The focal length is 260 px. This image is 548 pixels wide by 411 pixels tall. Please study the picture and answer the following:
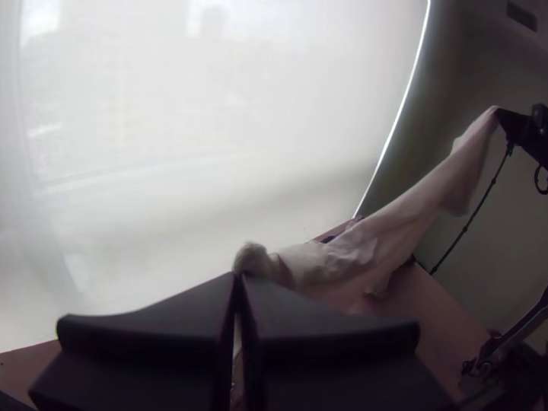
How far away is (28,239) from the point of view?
0.324 meters

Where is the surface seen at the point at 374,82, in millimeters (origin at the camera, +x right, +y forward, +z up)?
(365, 802, 425)

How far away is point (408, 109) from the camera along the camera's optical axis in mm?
1052

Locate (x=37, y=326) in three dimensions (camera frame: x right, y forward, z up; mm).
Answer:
(-577, 401, -307)

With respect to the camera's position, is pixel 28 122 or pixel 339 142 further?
pixel 339 142

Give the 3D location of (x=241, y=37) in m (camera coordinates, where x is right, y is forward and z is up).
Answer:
(-0.051, 0.426, 0.321)

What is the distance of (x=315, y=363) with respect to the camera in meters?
0.040

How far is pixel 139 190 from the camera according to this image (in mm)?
462

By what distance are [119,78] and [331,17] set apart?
1.703ft

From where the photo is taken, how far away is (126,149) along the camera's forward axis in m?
0.400

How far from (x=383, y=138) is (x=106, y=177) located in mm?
1061

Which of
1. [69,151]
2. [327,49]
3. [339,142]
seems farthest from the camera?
[339,142]

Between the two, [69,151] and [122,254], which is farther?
[122,254]

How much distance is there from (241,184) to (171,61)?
35.0 centimetres

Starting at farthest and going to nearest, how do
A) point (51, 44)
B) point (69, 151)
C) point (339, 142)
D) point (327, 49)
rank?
point (339, 142) → point (327, 49) → point (69, 151) → point (51, 44)

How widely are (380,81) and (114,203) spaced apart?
908 millimetres

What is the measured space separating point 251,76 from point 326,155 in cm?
41.1

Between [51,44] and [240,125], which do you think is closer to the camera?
[51,44]

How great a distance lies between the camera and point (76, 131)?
12.46 inches

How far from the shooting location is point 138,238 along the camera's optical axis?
518 mm

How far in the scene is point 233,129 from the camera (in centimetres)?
54.1

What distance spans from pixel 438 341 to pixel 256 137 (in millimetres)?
759

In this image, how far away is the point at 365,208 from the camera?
135.3 centimetres
